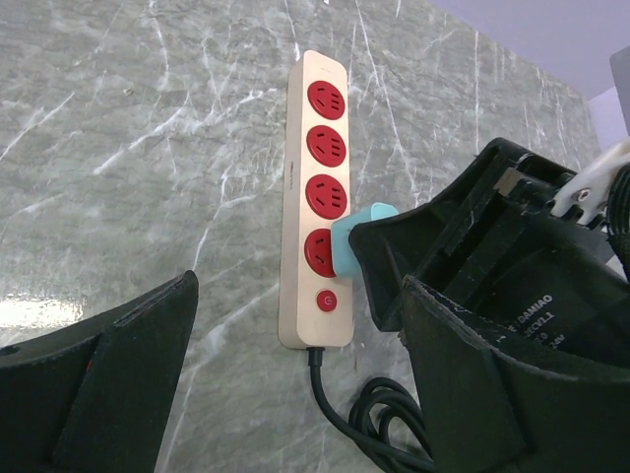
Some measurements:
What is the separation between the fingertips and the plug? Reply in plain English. The plug is located 110 millimetres from the end effector's fingertips.
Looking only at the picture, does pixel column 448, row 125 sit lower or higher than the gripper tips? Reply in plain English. In the picture, pixel column 448, row 125 appears higher than the gripper tips.
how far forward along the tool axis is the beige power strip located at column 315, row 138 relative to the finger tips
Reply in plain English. The gripper's remaining advance to be level with the beige power strip is 174 millimetres.
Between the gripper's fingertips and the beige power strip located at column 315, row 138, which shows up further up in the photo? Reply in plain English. The beige power strip located at column 315, row 138 is further up in the photo.
